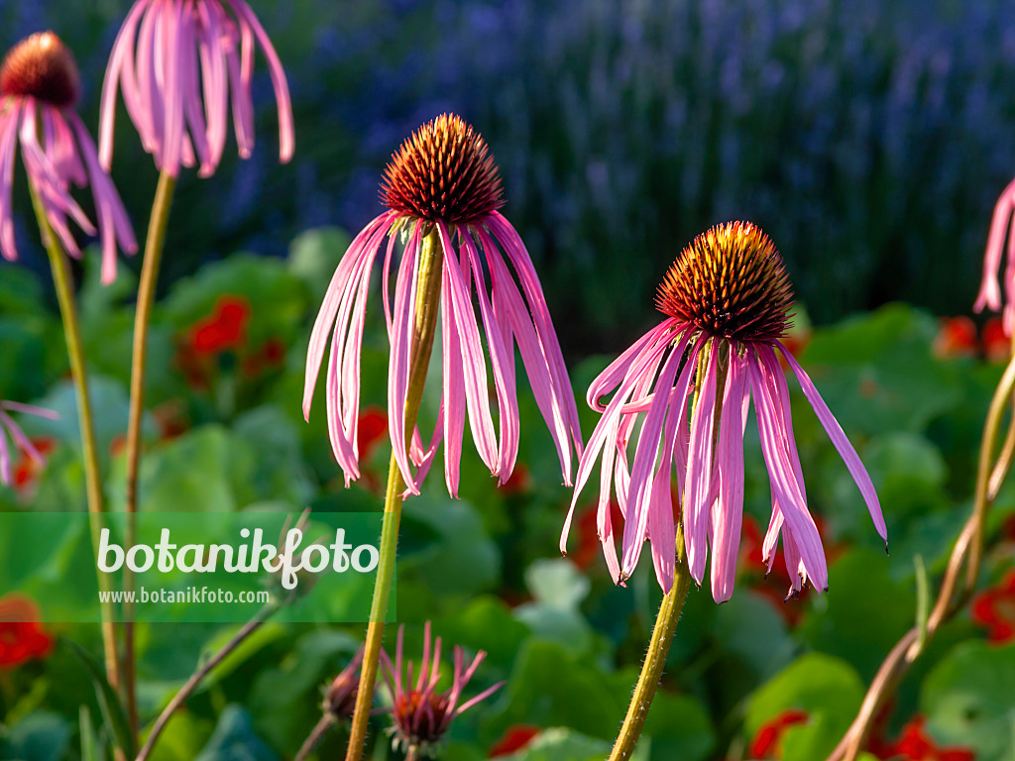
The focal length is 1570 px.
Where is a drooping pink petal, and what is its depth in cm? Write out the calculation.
Location: (402, 356)
Endpoints: (406, 487), (418, 222)
Apparent size = sqrt((418 - 406)^2 + (487 - 222)^2) = 265 px
True size: about 5.5 cm
Distance from the camera = focal length * true size / apparent size = 1570 * 5.5 / 265 = 32.6 cm
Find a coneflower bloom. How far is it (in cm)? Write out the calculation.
Location: (471, 261)
Endpoints: (431, 121), (456, 492)
Apparent size = sqrt((456 - 431)^2 + (492 - 121)^2) = 372 px
True size: about 8.0 cm
Distance from the camera = focal length * true size / apparent size = 1570 * 8.0 / 372 = 33.8 cm
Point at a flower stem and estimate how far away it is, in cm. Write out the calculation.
Location: (139, 407)
Endpoints: (135, 735), (164, 171)
Apparent size = sqrt((164 - 135)^2 + (735 - 171)^2) = 565 px
True size: about 15.6 cm
Distance from the camera = focal length * true size / apparent size = 1570 * 15.6 / 565 = 43.3 cm
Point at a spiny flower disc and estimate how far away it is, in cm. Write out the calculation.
Location: (730, 284)
Endpoints: (667, 271), (792, 297)
Apparent size = sqrt((792 - 667)^2 + (297 - 271)^2) = 128 px
True size: about 2.8 cm
Distance from the camera = focal length * true size / apparent size = 1570 * 2.8 / 128 = 34.3 cm
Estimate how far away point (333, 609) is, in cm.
61.4
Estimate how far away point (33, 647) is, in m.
0.574
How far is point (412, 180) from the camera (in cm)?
33.8
